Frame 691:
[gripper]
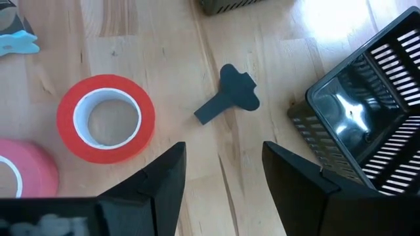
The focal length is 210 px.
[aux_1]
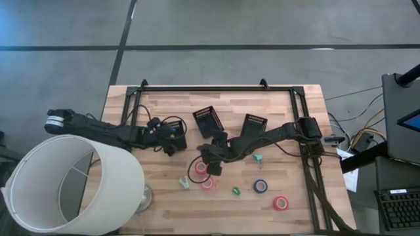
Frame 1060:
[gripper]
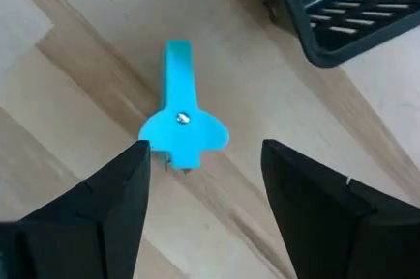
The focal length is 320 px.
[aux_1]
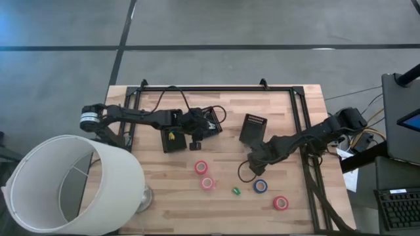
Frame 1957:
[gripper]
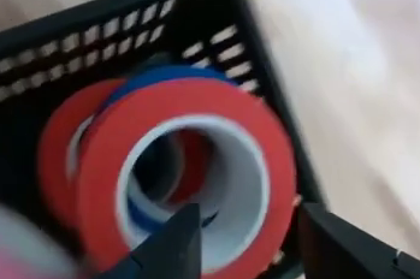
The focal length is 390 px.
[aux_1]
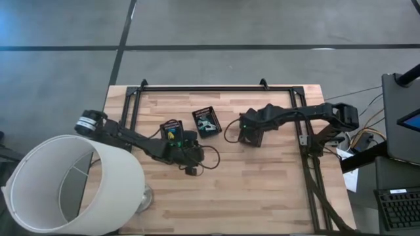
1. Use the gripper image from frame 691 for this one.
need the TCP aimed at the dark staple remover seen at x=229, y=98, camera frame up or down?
up
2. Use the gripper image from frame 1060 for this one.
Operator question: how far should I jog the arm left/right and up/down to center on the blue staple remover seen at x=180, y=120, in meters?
0.011 m left; 0.006 m up
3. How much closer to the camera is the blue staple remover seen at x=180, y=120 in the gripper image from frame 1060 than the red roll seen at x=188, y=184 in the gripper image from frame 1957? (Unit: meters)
0.022 m
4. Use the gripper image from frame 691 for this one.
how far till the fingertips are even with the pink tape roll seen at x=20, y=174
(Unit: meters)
0.010 m
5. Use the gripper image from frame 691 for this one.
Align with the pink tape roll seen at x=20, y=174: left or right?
left
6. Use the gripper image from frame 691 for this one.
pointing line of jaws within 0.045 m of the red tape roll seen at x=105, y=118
no
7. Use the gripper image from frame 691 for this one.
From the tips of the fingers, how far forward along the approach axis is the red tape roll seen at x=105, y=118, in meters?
0.058 m
